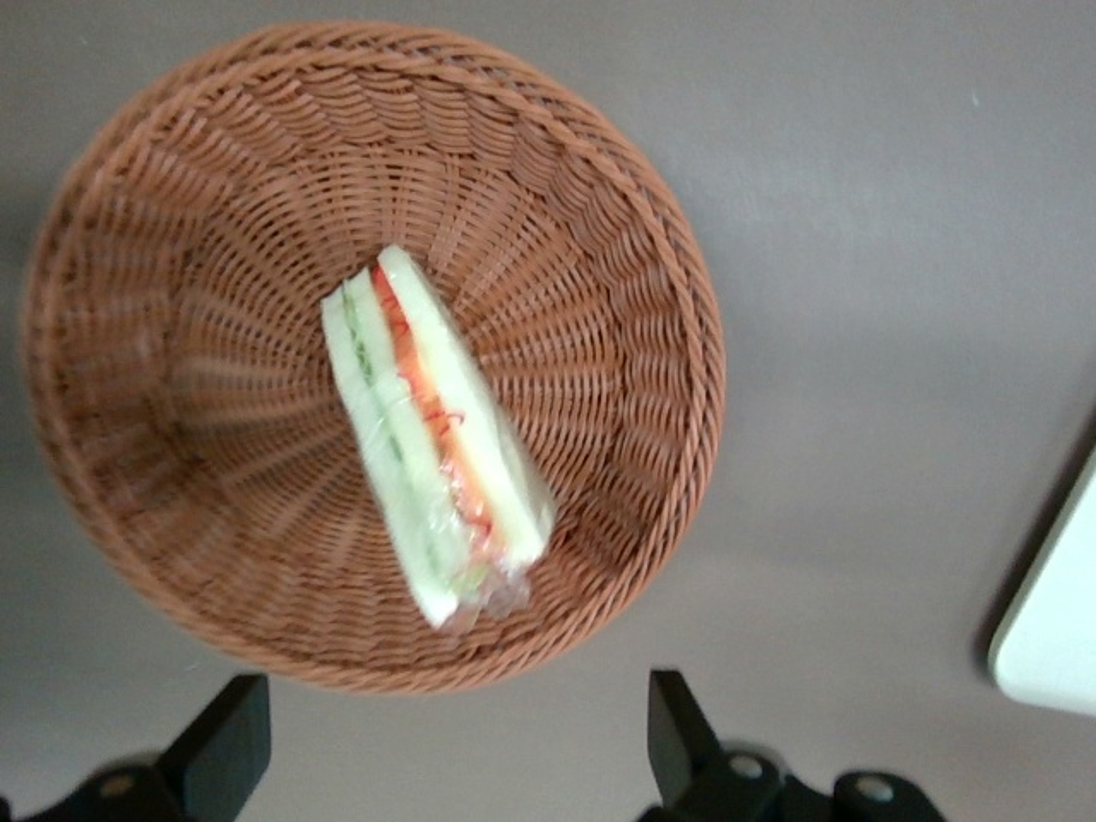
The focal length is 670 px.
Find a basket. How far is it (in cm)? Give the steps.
Location: (298, 149)
Edge pixels: (24, 357), (723, 357)
Size in pixels = 723 - 24 = 699 px
Real size: about 28.8 cm
Depth = focal length * real size / size in pixels = 670 * 28.8 / 699 = 27.6 cm
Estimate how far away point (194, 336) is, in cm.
31.1
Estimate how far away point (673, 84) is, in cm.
30.1
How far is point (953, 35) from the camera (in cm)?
30.3
